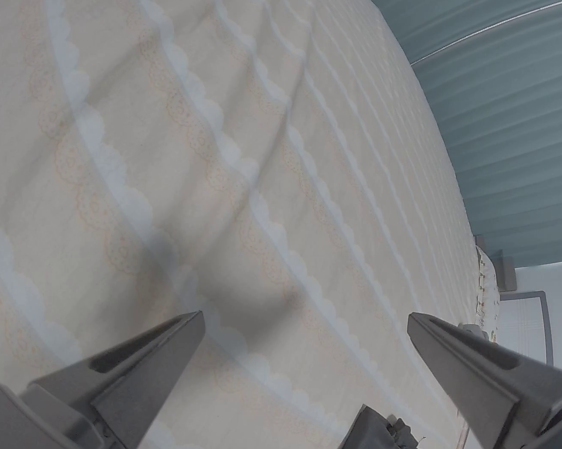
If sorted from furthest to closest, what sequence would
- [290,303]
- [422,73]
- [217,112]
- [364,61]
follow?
[422,73] → [364,61] → [290,303] → [217,112]

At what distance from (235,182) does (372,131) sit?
26.6 cm

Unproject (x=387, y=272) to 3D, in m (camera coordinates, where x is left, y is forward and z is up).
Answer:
(-0.140, 0.272, -0.066)

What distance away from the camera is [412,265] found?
0.331m

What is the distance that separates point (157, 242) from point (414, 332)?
0.137 metres

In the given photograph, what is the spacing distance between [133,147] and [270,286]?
0.423ft

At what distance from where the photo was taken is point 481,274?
0.966 m

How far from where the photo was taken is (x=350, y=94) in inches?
11.39

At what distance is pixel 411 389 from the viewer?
0.289 meters

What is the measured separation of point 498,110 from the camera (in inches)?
32.42

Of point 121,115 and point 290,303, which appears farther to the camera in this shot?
point 290,303

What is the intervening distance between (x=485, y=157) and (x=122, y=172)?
66.77 inches

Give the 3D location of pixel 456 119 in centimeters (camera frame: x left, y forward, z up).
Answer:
(-107.7, 102.7, 64.4)

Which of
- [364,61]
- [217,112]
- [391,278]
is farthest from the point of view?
[364,61]

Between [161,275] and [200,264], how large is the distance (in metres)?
0.024

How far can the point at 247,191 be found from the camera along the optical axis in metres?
0.158

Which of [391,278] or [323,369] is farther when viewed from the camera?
[391,278]

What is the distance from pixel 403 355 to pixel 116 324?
0.357 m

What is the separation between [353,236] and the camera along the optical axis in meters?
0.234

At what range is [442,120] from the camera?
108.9 cm

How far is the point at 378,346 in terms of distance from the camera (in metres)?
0.238

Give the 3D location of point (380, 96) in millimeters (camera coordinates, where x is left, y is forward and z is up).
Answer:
(-198, 378, 259)

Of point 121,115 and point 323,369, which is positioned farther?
point 323,369
